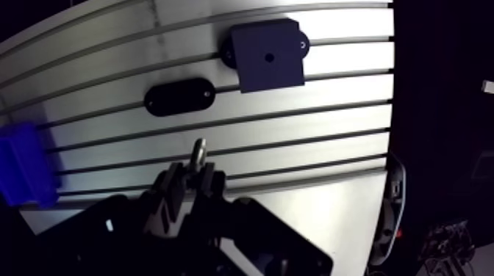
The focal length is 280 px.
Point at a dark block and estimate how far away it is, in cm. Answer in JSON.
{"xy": [266, 40], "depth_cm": 29.0}
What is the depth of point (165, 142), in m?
0.43
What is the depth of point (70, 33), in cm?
33.6
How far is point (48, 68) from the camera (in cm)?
36.1
